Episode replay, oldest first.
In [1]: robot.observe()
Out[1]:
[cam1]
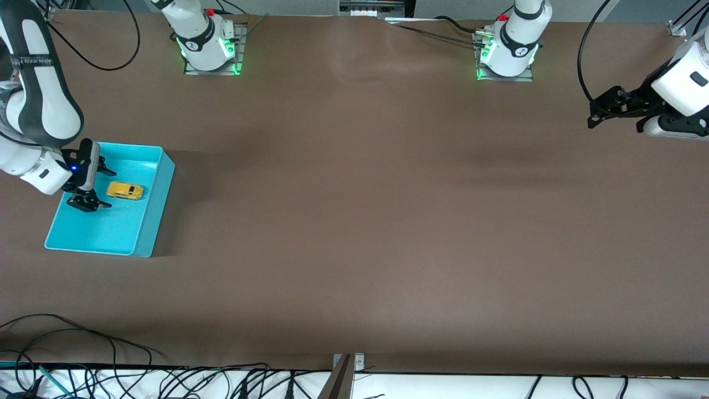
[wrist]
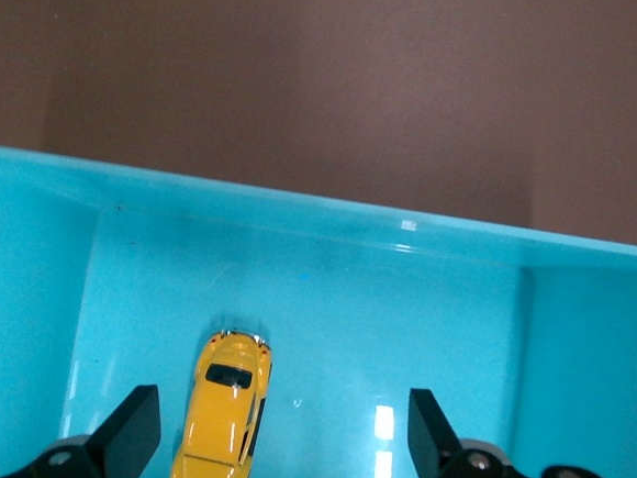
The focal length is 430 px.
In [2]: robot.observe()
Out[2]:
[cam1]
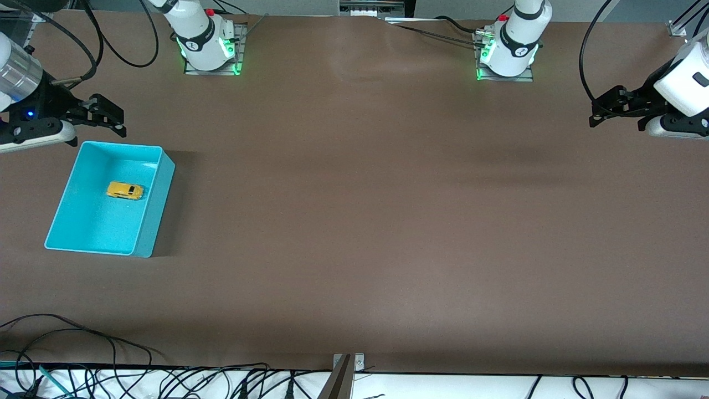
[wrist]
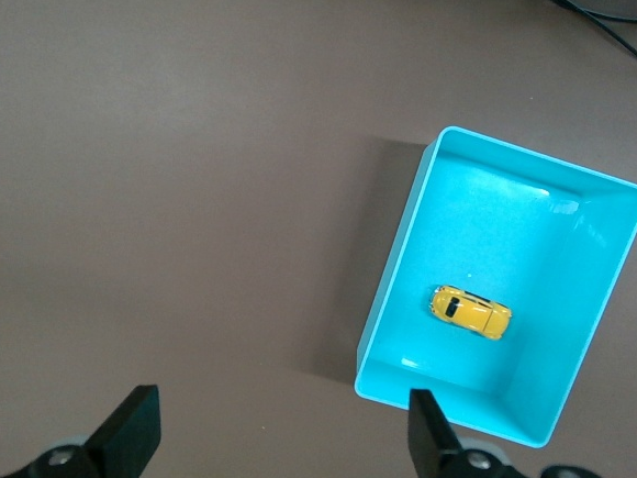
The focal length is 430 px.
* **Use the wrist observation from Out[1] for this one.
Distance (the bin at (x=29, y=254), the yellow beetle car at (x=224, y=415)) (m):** 0.139
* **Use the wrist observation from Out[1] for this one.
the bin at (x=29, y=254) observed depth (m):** 0.224
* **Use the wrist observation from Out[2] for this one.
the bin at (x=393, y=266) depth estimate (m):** 0.477
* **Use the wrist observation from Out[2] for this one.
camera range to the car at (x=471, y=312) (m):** 0.536
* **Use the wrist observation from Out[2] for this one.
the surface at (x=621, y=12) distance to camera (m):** 0.529
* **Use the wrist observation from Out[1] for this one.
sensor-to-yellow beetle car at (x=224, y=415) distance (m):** 0.241
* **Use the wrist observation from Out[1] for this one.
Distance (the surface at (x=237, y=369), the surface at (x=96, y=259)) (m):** 0.125
